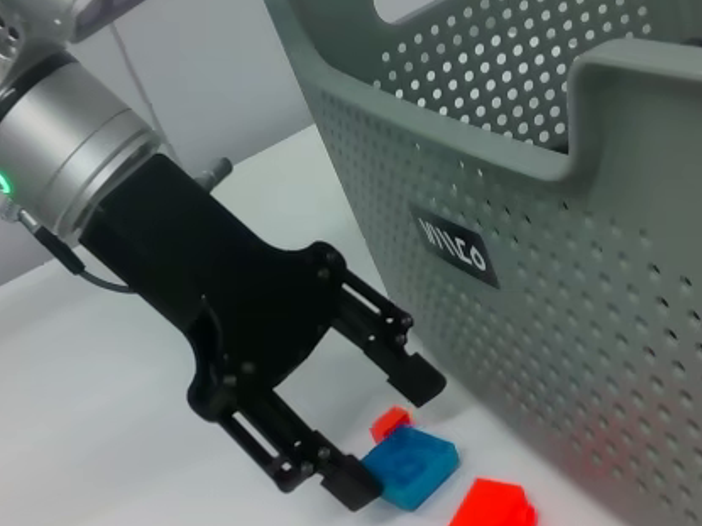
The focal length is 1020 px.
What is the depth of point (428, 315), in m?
0.42
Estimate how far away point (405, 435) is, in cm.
40.9
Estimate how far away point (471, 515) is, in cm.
35.2
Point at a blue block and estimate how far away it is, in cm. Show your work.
Location: (413, 462)
Endpoints: (384, 488), (438, 439)
Size in the image = √((438 − 384)² + (488 − 439)²) = 73 px
Actual size ≈ 2.9 cm
Distance = focal length × actual size / size in the image = 1020 × 2.9 / 73 = 40.5 cm
